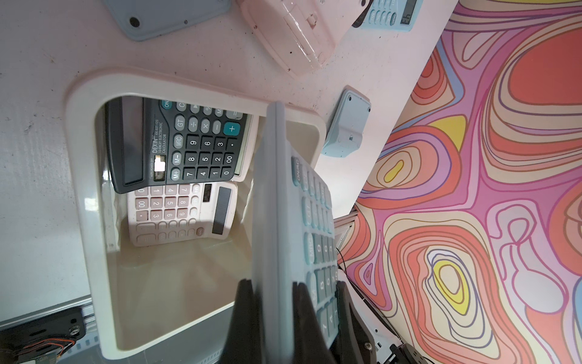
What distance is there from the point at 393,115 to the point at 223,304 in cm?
62.6

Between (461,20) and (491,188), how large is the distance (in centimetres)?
45.5

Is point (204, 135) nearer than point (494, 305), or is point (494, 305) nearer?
point (204, 135)

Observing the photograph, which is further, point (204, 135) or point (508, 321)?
point (508, 321)

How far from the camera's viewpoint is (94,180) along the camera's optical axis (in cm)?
12.9

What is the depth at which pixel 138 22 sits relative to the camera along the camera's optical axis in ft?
0.648

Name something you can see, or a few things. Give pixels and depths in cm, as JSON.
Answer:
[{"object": "cream storage box", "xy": [81, 189], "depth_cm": 12.8}, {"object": "light blue calculator", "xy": [283, 204], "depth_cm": 8.4}]

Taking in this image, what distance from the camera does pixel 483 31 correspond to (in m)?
0.550

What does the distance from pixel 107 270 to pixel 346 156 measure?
503mm

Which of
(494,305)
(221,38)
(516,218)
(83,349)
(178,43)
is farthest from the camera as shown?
(494,305)

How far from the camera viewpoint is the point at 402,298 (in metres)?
0.741

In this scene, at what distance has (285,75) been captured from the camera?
33.3 cm

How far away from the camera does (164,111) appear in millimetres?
222

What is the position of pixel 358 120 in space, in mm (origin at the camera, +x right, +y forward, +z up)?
(161, 494, 133)

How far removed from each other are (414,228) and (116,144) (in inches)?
31.40

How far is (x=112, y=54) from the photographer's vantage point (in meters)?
0.206

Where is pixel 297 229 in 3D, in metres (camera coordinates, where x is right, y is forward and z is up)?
(0.003, 0.106, -0.025)

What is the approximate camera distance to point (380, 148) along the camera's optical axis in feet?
2.226
